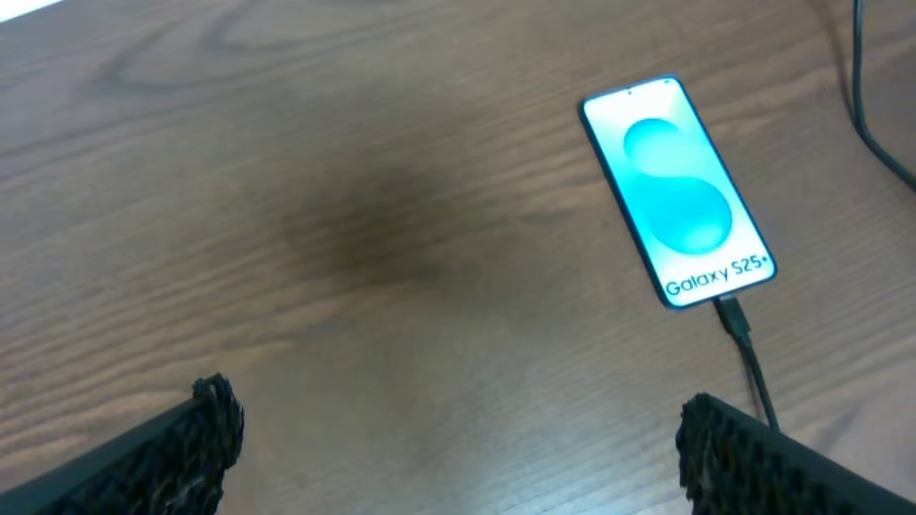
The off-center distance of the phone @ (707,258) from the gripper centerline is 6 inches to the right.
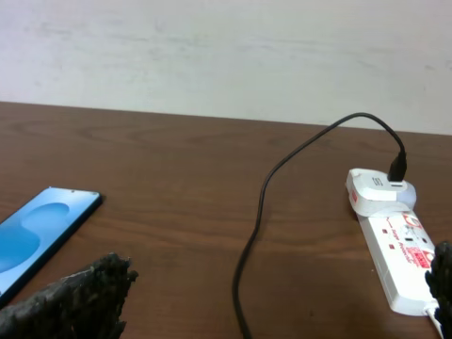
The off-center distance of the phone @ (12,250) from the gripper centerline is 9 inches to the left.
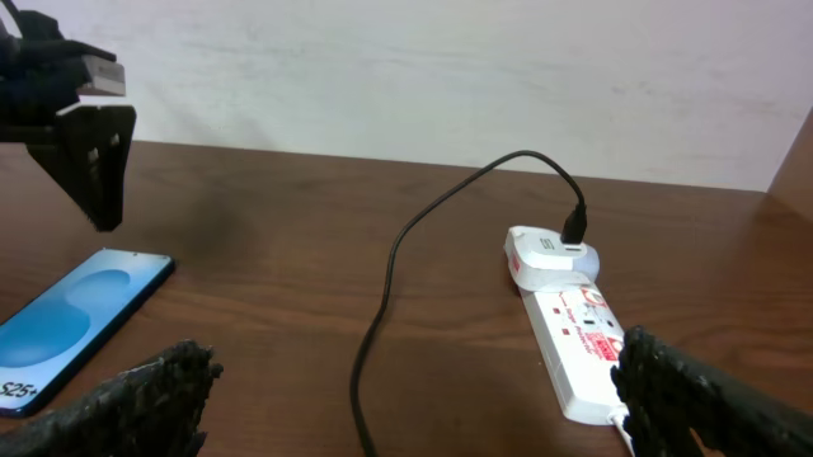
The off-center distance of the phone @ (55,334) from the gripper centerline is 9 inches to the left.
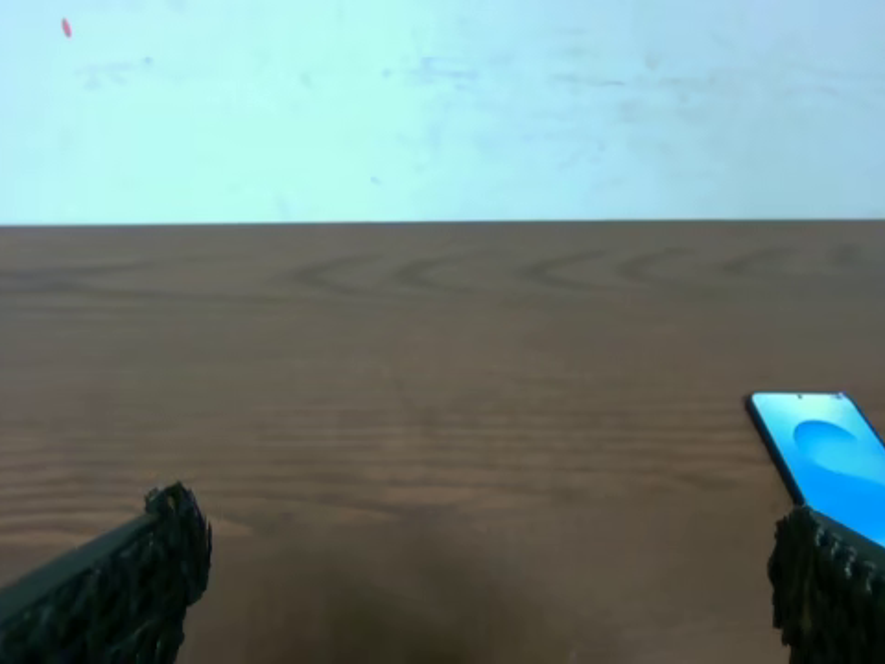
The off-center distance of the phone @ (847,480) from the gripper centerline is 8 inches to the right.
